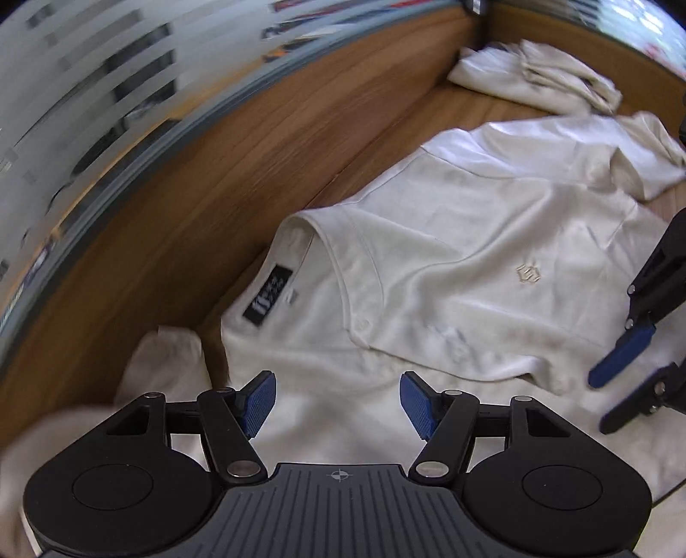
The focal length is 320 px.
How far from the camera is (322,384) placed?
212 millimetres

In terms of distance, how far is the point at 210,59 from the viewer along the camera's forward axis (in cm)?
17.4

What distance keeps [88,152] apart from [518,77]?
21.18 inches

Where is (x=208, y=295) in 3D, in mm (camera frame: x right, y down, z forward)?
(-120, -1, 271)

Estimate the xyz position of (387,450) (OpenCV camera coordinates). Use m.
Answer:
(0.030, 0.099, 0.189)

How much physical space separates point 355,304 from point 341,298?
1.4 centimetres

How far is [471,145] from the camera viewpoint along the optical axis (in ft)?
0.998

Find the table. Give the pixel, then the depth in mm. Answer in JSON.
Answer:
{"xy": [257, 141], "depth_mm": 243}

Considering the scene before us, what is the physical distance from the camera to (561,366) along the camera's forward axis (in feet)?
0.606

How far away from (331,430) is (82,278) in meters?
0.203

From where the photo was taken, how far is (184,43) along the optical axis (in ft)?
0.493

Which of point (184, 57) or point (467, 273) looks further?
point (467, 273)

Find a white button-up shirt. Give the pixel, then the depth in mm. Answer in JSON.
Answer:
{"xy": [450, 266], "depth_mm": 243}

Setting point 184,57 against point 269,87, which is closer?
point 184,57

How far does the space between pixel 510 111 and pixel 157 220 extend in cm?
45.6

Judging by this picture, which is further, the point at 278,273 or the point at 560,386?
the point at 278,273

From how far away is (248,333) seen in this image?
0.235 meters

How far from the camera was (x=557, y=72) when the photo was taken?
1.033 ft

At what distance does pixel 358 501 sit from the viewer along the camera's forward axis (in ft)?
0.156
